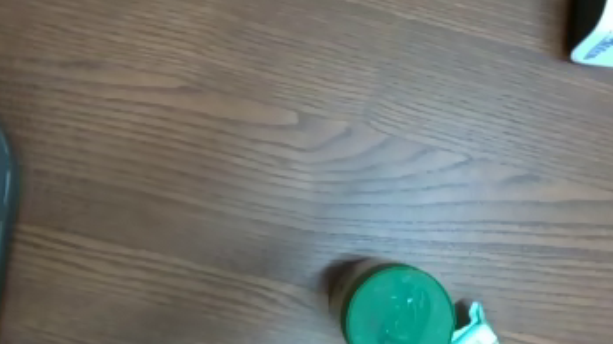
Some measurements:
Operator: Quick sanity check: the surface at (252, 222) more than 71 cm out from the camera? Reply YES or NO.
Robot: NO
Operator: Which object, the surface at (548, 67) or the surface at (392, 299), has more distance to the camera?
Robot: the surface at (548, 67)
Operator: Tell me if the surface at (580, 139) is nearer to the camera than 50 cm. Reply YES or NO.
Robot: YES
